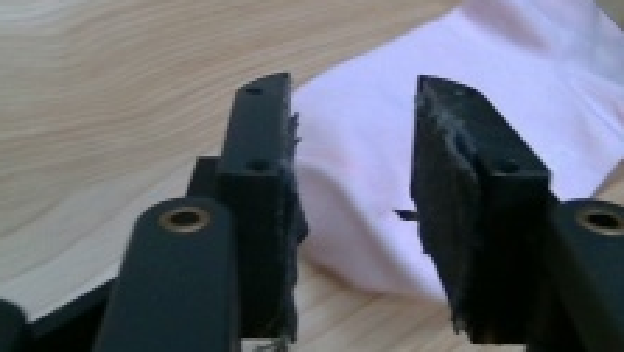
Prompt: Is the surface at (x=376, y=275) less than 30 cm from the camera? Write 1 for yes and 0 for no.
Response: 1

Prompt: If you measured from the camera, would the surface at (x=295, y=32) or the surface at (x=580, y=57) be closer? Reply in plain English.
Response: Looks like the surface at (x=295, y=32).

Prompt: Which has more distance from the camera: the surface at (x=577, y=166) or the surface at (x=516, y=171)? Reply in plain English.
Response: The surface at (x=577, y=166).

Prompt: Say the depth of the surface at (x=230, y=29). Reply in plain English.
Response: Roughly 18.7 cm from the viewpoint.

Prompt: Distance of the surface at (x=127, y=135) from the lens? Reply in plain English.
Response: The surface at (x=127, y=135) sits about 15.5 cm away.

